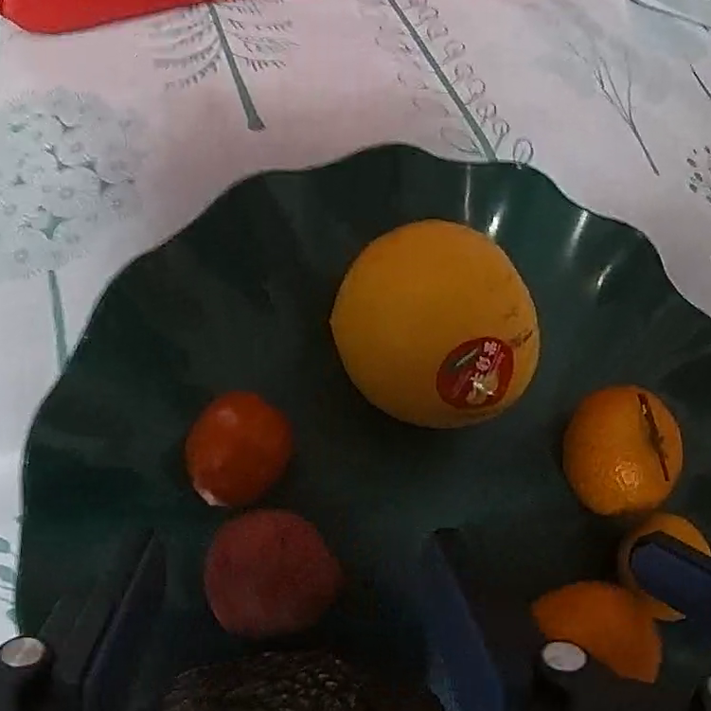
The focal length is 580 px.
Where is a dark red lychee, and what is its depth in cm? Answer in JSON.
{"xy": [273, 575], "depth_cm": 13.5}
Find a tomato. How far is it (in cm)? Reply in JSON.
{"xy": [237, 447], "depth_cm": 14.4}
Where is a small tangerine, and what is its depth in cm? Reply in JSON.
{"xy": [620, 450], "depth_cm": 14.5}
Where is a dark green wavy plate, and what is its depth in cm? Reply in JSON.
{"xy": [136, 362], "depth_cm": 15.4}
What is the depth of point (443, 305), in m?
0.131
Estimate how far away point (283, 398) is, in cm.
16.7
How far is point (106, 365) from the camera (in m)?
0.151
